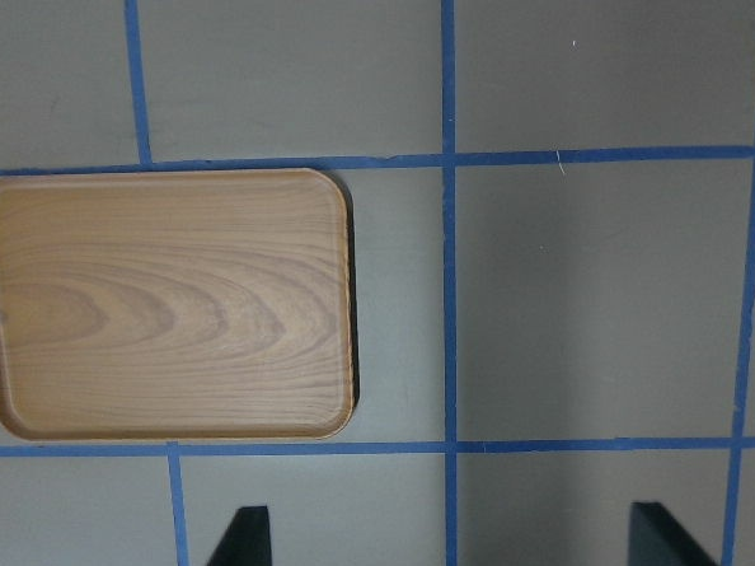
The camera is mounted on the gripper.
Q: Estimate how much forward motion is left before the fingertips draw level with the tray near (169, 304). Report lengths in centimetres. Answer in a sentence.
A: Counting only the direction the gripper points, the tray near (169, 304) is ahead of the jaw tips by 33.5cm.
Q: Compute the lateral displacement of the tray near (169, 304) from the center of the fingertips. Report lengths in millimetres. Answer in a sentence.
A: Measured sideways from the fingers, the position of the tray near (169, 304) is 205mm left.
